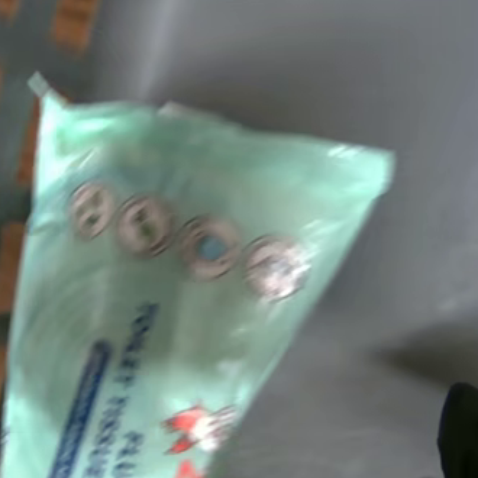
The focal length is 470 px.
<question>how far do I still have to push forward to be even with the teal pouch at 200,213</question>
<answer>around 1.9 centimetres</answer>
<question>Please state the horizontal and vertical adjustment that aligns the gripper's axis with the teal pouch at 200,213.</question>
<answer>right: 0.2 centimetres; up: 3.5 centimetres</answer>
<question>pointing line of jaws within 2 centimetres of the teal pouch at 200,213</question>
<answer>no</answer>
